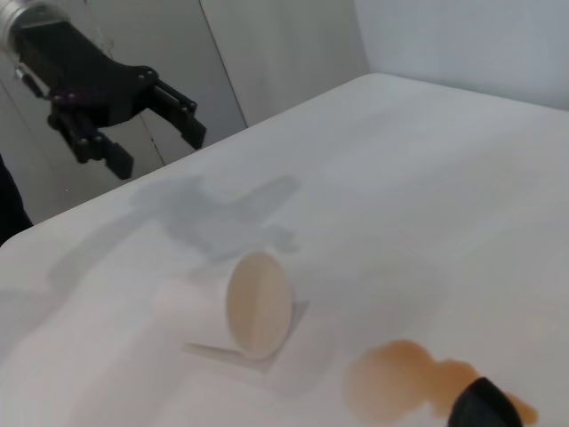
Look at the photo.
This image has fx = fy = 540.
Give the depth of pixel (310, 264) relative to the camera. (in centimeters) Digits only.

46.4

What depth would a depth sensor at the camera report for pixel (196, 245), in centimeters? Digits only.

54.9

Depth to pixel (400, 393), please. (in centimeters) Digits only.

32.2

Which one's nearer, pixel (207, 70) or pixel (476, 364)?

pixel (476, 364)

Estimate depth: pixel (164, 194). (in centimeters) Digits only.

68.8

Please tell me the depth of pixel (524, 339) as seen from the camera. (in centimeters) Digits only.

33.0

